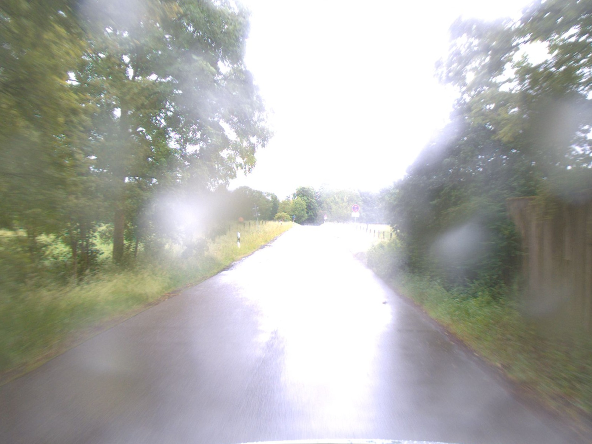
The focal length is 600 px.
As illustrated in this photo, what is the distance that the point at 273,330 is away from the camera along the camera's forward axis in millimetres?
8524

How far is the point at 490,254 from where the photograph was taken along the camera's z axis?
1118cm

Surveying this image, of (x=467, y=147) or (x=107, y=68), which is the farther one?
(x=107, y=68)

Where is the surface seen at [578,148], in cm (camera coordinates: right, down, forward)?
(669, -165, 1385)

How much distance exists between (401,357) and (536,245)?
4744mm

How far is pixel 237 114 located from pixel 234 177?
4.93 meters

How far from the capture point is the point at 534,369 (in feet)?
19.3

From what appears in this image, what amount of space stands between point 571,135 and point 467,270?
3.70 meters

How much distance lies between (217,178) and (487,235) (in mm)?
10834

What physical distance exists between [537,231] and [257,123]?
10529mm

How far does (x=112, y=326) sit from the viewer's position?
9.19m

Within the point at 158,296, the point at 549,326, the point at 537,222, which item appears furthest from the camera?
the point at 158,296

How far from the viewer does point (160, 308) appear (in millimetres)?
10918

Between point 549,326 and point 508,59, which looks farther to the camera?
point 508,59

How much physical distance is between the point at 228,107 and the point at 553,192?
11.1 metres

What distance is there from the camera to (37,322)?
7.50m

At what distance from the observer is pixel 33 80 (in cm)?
798

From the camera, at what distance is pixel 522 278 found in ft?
35.7

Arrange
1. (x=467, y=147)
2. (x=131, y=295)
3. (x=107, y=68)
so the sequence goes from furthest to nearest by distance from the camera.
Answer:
(x=107, y=68)
(x=467, y=147)
(x=131, y=295)

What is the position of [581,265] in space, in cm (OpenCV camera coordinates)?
(419, 61, 860)

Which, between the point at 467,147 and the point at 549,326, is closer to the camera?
the point at 549,326

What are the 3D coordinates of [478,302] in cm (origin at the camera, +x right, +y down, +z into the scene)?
(300, 127, 973)

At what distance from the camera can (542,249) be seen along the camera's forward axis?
33.1ft
